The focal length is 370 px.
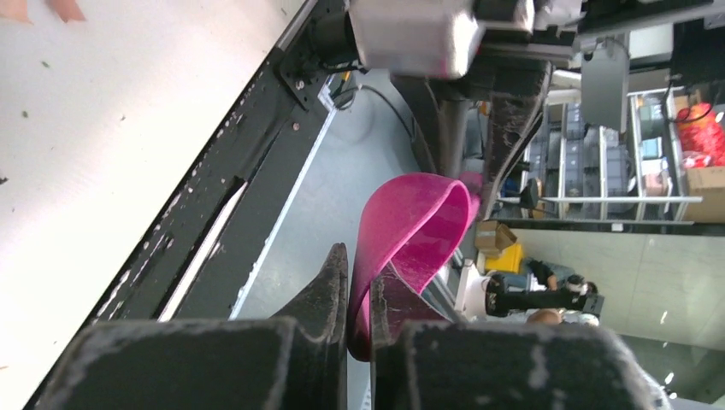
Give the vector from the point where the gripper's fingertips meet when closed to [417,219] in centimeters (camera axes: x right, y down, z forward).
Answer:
(2.0, -1.3, -2.1)

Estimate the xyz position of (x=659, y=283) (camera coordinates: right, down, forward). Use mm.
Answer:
(3155, 822, 3887)

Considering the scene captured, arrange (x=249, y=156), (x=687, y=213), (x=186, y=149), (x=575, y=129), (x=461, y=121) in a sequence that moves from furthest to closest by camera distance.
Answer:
1. (x=575, y=129)
2. (x=687, y=213)
3. (x=249, y=156)
4. (x=186, y=149)
5. (x=461, y=121)

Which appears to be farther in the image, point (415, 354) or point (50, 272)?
point (50, 272)

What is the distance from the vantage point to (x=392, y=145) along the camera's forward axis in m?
0.719

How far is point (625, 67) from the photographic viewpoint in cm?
88.5

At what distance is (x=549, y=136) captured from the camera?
13.612 ft

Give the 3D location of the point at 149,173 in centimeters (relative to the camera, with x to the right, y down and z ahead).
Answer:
(-18.9, -2.9, 32.1)

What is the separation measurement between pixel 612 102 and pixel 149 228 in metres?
1.097

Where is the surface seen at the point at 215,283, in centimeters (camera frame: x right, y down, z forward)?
(-15.3, 7.9, 37.4)

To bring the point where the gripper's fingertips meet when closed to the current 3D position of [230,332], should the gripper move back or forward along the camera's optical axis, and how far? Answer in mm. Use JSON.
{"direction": "back", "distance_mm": 116}

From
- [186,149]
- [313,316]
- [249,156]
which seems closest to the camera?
[313,316]

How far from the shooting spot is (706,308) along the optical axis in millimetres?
3808

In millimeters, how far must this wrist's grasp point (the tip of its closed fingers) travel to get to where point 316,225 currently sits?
373

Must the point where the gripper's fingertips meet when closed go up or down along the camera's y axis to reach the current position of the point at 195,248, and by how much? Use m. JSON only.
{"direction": "down", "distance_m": 0.024}

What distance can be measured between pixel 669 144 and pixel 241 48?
4464 mm

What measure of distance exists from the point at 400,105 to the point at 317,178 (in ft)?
1.036

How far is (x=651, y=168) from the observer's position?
359.4 centimetres

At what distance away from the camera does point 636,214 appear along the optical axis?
367.5 cm

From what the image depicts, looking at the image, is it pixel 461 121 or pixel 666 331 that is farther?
pixel 666 331

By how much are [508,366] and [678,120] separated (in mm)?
4683

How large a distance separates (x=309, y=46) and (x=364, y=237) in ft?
1.378

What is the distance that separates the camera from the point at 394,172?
72.3 centimetres

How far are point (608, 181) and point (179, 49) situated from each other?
4.371 meters

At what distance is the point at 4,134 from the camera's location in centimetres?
24.1

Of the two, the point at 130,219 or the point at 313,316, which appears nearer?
the point at 313,316

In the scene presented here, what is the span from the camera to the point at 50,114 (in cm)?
26.2
